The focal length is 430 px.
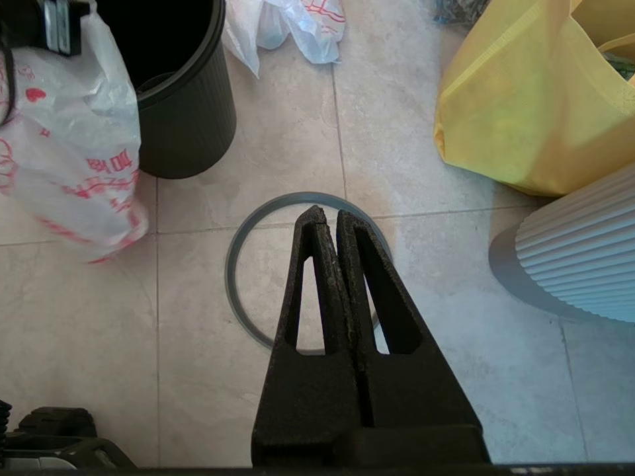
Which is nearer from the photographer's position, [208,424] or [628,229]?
[628,229]

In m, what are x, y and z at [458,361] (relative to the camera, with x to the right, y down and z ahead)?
(0.209, 0.184, 0.638)

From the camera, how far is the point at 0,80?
1.111 ft

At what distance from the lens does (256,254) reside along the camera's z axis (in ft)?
2.170

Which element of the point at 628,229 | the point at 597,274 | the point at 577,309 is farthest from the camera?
the point at 577,309

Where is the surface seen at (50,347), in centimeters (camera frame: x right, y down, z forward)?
(-40.6, 16.6, 62.5)

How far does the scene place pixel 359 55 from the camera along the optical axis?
73.5 cm

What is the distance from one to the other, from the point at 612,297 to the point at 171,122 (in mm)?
530

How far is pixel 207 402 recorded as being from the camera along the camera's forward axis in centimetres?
61.6

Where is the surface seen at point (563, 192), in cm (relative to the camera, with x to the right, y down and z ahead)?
(31.6, -5.9, 55.4)

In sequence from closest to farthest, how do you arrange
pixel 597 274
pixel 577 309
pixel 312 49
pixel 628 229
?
pixel 628 229
pixel 597 274
pixel 577 309
pixel 312 49

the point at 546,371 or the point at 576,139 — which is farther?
the point at 546,371

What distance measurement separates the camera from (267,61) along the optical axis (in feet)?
2.384

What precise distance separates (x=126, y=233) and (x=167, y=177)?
7.23 inches

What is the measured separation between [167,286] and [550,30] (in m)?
0.595

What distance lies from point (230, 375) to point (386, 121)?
1.557 ft

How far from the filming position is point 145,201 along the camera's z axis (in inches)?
26.61

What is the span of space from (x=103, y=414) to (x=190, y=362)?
0.146 meters

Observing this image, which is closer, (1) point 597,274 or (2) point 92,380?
(1) point 597,274

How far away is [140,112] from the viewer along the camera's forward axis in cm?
44.2

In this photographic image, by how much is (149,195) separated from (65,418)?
340mm

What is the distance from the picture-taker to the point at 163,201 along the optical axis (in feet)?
2.219

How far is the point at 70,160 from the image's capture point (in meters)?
0.399
